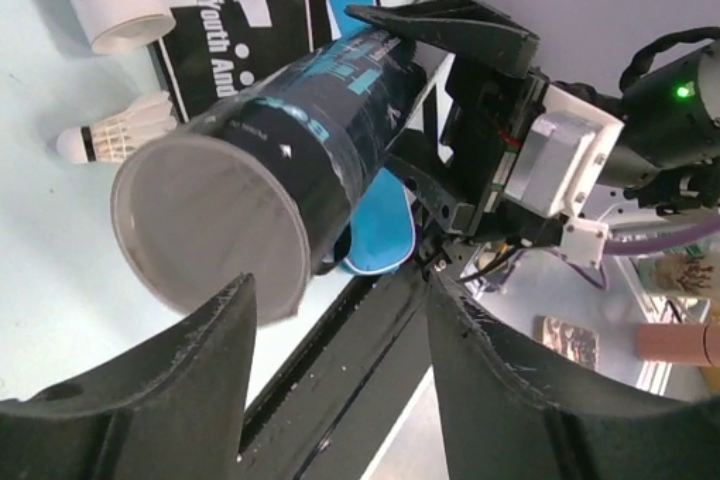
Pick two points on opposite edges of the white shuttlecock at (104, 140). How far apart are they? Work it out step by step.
Actual span ≈ 8.4 cm
Opposite edges: (65, 158), (172, 111)
Span in pixels = √((172 - 65)² + (158 - 111)²) = 117 px
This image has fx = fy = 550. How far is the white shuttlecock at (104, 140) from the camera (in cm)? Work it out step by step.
Distance from the camera = focal length × actual span / span in pixels = 550 × 8.4 / 117 = 39.5 cm
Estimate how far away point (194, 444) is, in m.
0.088
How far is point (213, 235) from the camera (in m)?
0.178
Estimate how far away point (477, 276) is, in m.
0.671
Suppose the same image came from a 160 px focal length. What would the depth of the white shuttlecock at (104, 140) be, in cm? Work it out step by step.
Distance from the camera = focal length × actual span / span in pixels = 160 × 8.4 / 117 = 11.5 cm
